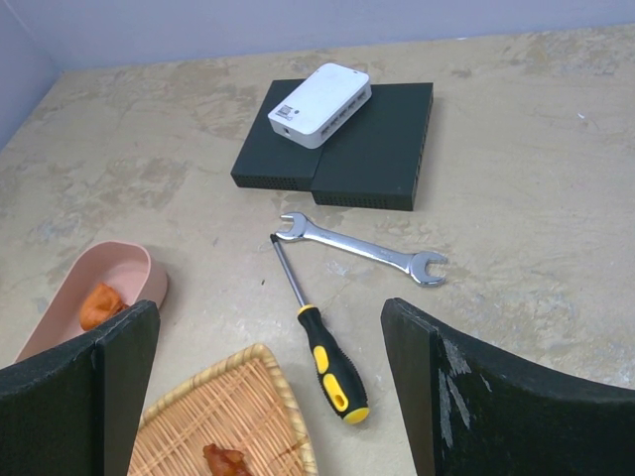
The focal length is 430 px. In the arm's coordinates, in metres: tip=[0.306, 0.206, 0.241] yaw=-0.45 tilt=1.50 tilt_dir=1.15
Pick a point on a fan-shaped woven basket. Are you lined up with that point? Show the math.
Fan-shaped woven basket: at (231, 409)
Spot straight below the gripper: (368, 461)
Error right in the image ≈ -0.101 m
Error up in the image ≈ 0.040 m
Image right, in the arm's axes = (cos(yaw), sin(yaw)) = (cos(-0.45), sin(-0.45)) = (0.900, -0.435)
Image up, in the arm's axes = (-sin(yaw), cos(yaw)) = (0.435, 0.900)
Move = error right × image right + error up × image up = -0.101 × (0.900, -0.435) + 0.040 × (0.435, 0.900) = (-0.074, 0.080) m
Target = tip + move = (0.306, 0.206) + (-0.074, 0.080) = (0.232, 0.286) m
Distance to move = √((-0.074)² + 0.080²) = 0.109 m
Lined up (within 0.02 m)? 0.109 ≥ 0.02, so no
